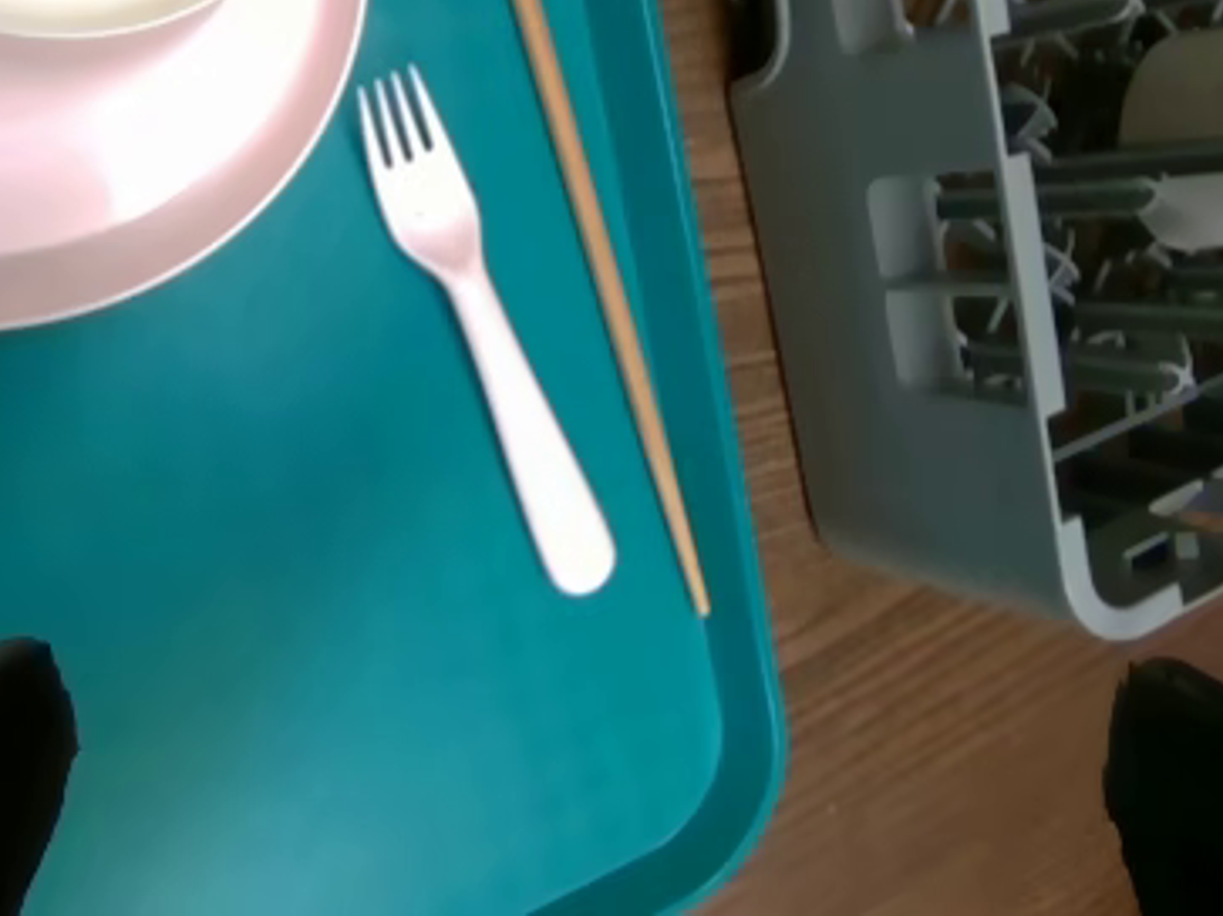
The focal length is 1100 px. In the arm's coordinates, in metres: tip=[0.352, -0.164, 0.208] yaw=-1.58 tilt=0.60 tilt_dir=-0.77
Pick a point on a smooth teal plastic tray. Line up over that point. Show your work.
Smooth teal plastic tray: at (173, 483)
Spot straight below the gripper: (243, 408)
Offset right in the picture ~ -0.017 m
Offset up in the picture ~ -0.018 m
Picture right, in the arm's axes = (cos(yaw), sin(yaw)) = (cos(-1.58), sin(-1.58)) = (-0.009, -1.000)
Picture up, in the arm's axes = (-sin(yaw), cos(yaw)) = (1.000, -0.009)
Move = offset right * picture right + offset up * picture up = -0.017 * (-0.009, -1.000) + (-0.018) * (1.000, -0.009) = (-0.018, 0.017) m
Target = tip + move = (0.352, -0.164) + (-0.018, 0.017) = (0.334, -0.147) m
Length of the move = sqrt((-0.018)**2 + 0.017**2) = 0.025 m
Lined up already (within 0.02 m)? 0.025 >= 0.02, so no
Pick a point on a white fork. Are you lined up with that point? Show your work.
White fork: at (429, 207)
Spot straight below the gripper: (243, 408)
Offset right in the picture ~ 0.048 m
Offset up in the picture ~ 0.054 m
Picture right, in the arm's axes = (cos(yaw), sin(yaw)) = (cos(-1.58), sin(-1.58)) = (-0.009, -1.000)
Picture up, in the arm's axes = (-sin(yaw), cos(yaw)) = (1.000, -0.009)
Move = offset right * picture right + offset up * picture up = 0.048 * (-0.009, -1.000) + 0.054 * (1.000, -0.009) = (0.054, -0.048) m
Target = tip + move = (0.352, -0.164) + (0.054, -0.048) = (0.406, -0.212) m
Length of the move = sqrt(0.054**2 + (-0.048)**2) = 0.072 m
Lined up (within 0.02 m)? 0.072 >= 0.02, so no
